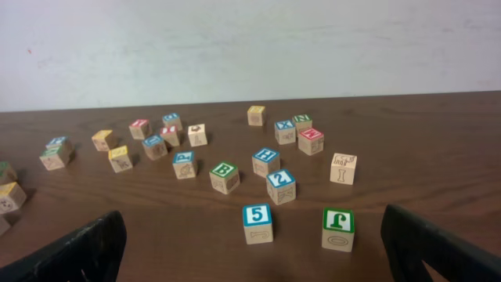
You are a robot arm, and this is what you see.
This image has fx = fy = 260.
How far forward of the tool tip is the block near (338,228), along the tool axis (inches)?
4.7 inches.
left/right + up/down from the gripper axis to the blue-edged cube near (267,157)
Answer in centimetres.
Right 2.6 centimetres, down 10.2 centimetres.
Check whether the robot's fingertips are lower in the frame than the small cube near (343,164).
Yes.
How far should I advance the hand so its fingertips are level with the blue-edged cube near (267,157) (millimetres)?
248 millimetres.
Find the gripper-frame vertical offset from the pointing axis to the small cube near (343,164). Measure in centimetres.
Down 9.7 centimetres.
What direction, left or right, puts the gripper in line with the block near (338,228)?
Right.
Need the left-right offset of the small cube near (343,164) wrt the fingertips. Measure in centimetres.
Right 12.3 centimetres.
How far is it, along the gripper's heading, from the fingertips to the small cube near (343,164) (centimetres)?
21.7 centimetres.
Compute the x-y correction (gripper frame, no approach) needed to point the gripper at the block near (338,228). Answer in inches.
Right 3.5 inches, down 4.5 inches.
